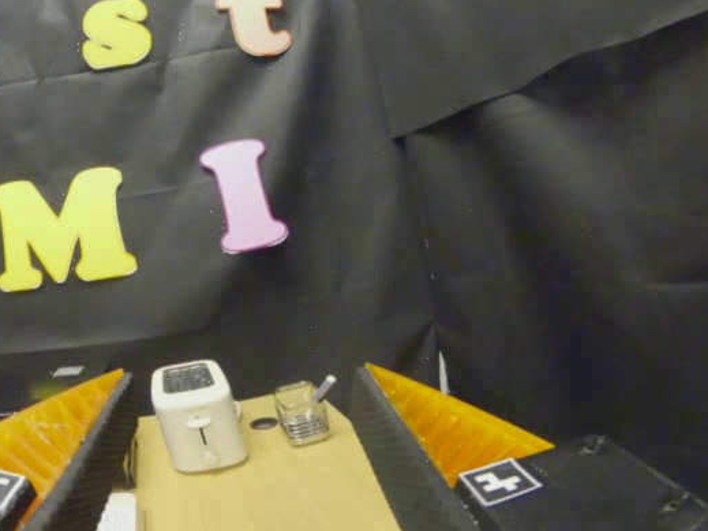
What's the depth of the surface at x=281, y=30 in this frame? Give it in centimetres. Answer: roughly 112.7 cm
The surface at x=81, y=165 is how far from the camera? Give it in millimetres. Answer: roughly 930 mm
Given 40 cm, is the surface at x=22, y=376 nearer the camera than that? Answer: no
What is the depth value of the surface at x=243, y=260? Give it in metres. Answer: roughly 1.093 m
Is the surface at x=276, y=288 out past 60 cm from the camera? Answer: yes
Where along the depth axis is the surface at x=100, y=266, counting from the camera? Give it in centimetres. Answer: roughly 94.5 cm
